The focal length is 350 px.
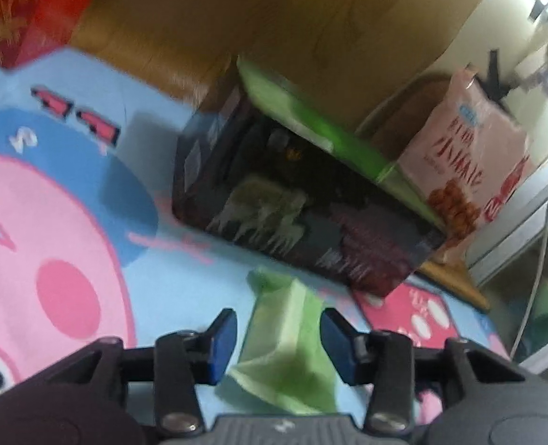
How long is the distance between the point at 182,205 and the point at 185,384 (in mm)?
140

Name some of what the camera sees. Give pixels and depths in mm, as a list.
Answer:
- green snack packet (287, 350): 150 mm
- pink snack bag (469, 156): 397 mm
- cartoon bed sheet (39, 218): 137 mm

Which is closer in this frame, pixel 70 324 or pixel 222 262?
pixel 70 324

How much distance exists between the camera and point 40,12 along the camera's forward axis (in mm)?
176

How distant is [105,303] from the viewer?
13.4cm

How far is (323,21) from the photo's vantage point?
331 mm

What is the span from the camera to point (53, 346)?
0.105 meters

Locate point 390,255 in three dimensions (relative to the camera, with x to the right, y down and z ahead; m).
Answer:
(0.088, 0.025, 0.256)

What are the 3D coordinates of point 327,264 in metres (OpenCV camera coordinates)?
(0.039, 0.030, 0.249)

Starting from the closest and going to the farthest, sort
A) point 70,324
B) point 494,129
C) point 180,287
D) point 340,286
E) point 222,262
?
point 70,324 < point 180,287 < point 222,262 < point 340,286 < point 494,129

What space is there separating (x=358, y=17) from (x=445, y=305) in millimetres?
353

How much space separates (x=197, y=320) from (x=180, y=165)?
114 mm

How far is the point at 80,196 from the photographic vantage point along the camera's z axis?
0.163 meters

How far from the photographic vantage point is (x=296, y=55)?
35.8cm

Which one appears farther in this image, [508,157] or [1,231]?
[508,157]

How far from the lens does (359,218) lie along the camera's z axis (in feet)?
0.738

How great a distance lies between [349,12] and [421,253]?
26.1cm

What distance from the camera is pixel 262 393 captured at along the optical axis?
0.443 ft
